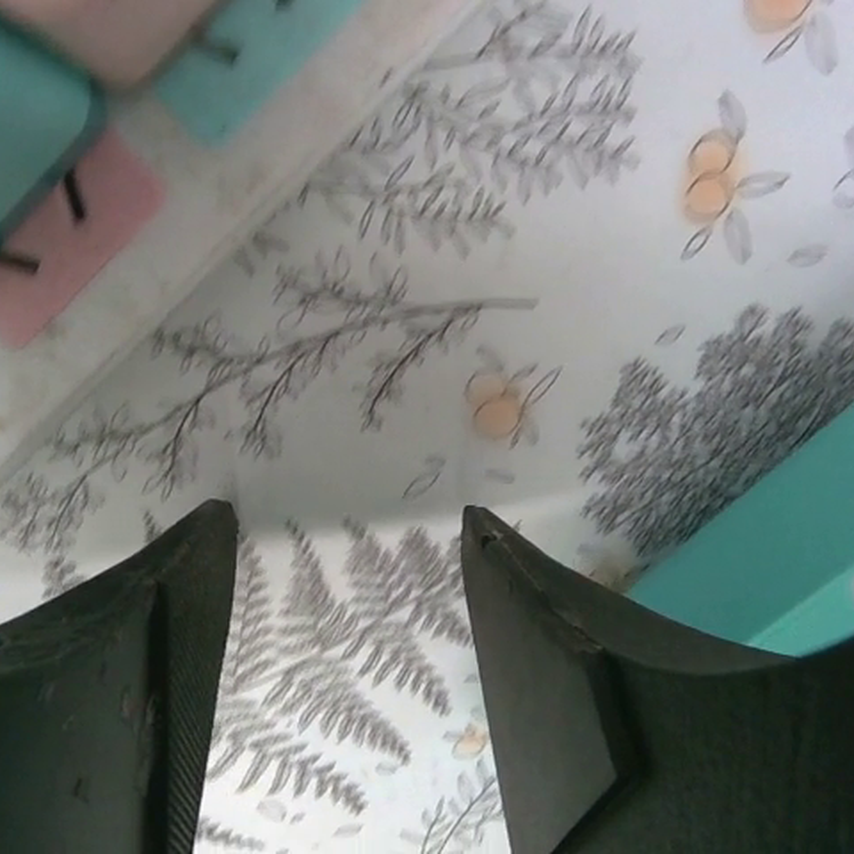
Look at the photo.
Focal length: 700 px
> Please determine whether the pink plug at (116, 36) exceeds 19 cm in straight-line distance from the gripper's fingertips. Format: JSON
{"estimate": false}
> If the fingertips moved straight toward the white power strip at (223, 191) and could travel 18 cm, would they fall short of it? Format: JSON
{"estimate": false}
